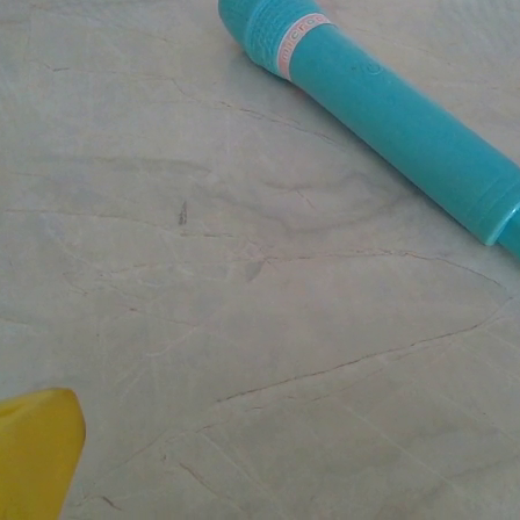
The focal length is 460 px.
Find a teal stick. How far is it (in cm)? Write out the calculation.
Pixel: (407, 137)
Edges: (386, 161), (433, 103)
Span in the image = sqrt((433 - 386)**2 + (161 - 103)**2) = 75 px
True span ~ 3.3 cm
Distance = focal length * true span / span in the image = 460 * 3.3 / 75 = 20.2 cm
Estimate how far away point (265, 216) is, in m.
0.198
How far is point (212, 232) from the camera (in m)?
0.191
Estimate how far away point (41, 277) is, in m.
0.172
